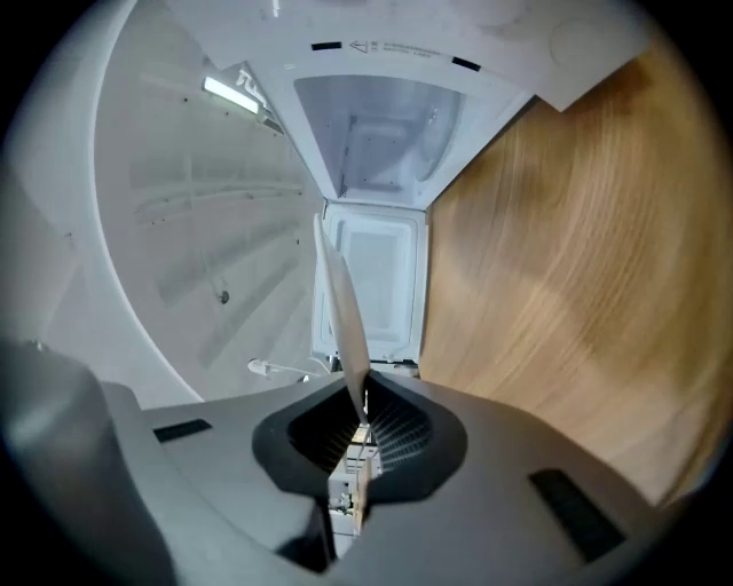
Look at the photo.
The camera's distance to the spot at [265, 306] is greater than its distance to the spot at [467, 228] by 3.77 m.
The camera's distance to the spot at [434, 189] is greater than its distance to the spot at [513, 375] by 0.15 m.
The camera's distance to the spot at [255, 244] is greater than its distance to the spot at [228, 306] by 0.73 m.
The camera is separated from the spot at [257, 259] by 3.63 m.
